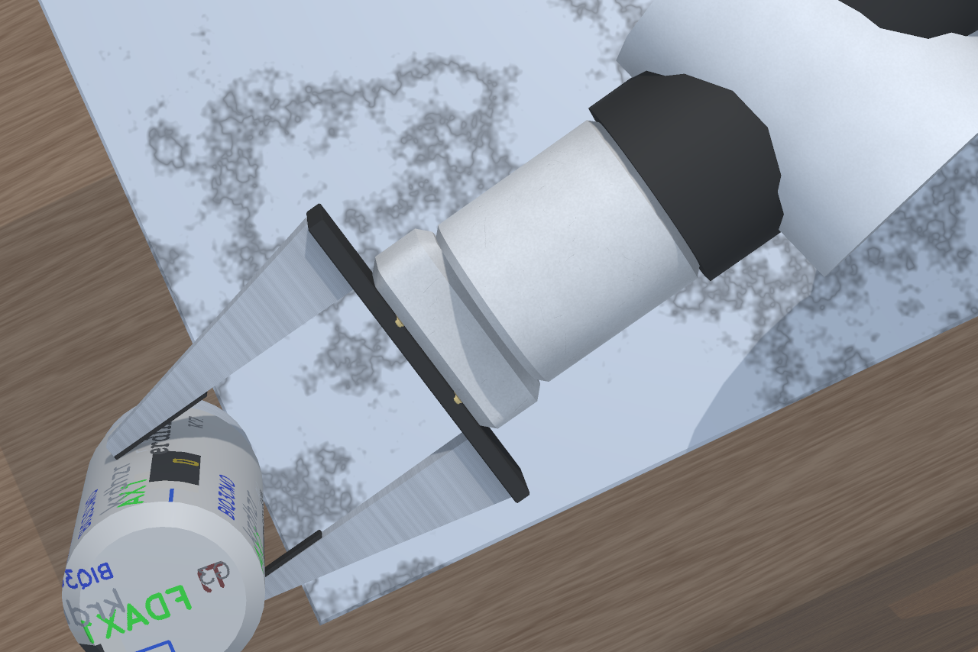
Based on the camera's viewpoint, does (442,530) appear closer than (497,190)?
No

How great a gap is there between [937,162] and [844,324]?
423 mm

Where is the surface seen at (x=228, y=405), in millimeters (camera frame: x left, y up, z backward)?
(142, -43, -997)

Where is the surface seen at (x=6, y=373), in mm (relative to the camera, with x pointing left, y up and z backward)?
(427, -42, -1626)

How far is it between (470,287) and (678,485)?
1.009 m

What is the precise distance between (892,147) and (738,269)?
1.384 feet

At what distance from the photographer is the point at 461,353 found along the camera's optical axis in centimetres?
61.4

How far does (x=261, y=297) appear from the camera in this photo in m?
0.609

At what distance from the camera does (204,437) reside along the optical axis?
0.637 m

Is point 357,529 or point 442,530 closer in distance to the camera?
point 357,529

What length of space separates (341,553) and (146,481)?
0.082 metres

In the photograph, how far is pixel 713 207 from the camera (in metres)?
0.586

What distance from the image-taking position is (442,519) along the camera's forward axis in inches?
25.23

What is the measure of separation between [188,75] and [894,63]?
53.9 cm

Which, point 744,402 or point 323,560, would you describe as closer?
point 323,560

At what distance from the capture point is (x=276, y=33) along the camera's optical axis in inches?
39.96

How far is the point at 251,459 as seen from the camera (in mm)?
656

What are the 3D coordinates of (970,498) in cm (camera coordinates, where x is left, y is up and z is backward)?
(-40.9, -14.7, -156.0)

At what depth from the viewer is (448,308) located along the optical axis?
60.8 cm

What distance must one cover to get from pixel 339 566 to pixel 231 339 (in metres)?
0.091

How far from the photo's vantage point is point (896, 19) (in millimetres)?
568
